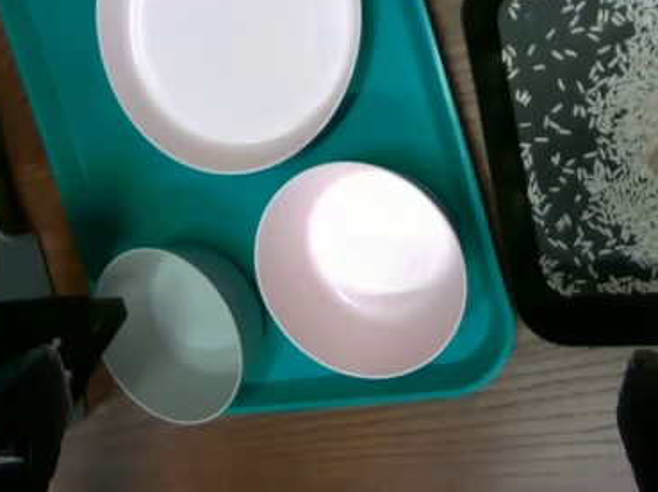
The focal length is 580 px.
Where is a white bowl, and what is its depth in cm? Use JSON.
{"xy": [359, 261], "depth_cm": 35.0}
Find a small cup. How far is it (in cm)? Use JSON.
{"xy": [180, 350], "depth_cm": 42.1}
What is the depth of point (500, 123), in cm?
30.5
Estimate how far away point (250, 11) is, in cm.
35.2
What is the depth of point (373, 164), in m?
0.31
